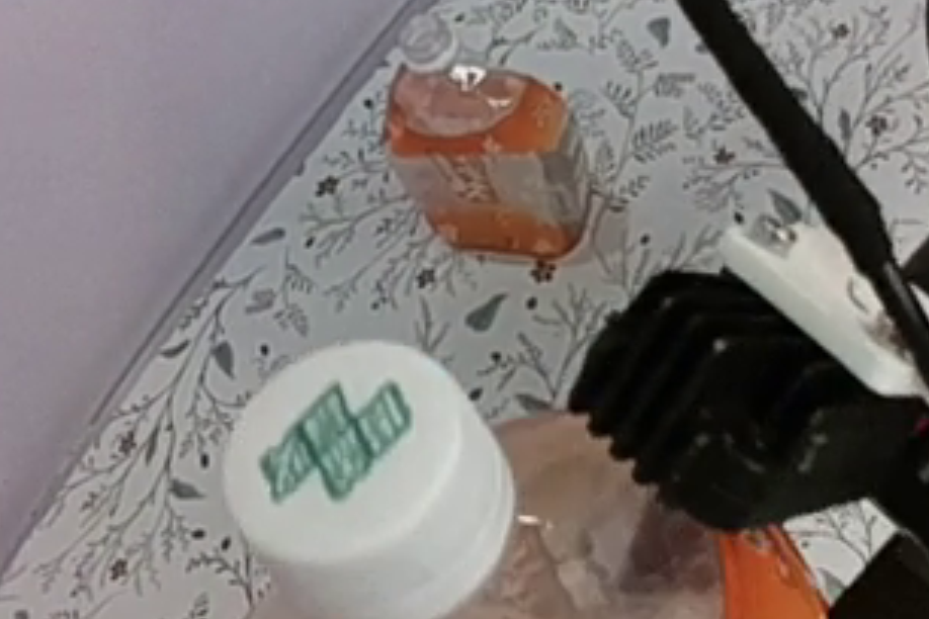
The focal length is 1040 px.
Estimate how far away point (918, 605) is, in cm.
18.5
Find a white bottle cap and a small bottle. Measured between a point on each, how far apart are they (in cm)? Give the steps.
White bottle cap: at (420, 37), depth ≈ 81.2 cm
Small bottle: at (487, 153), depth ≈ 56.7 cm
Offset in the image plane ≈ 14.7 cm
Depth offset = 81.2 - 56.7 = 24.5 cm
Total distance = sqrt(offset in the image plane^2 + depth offset^2) = sqrt(14.7^2 + 24.5^2) = 28.6 cm
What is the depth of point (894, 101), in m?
0.674
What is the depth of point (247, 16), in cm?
71.0
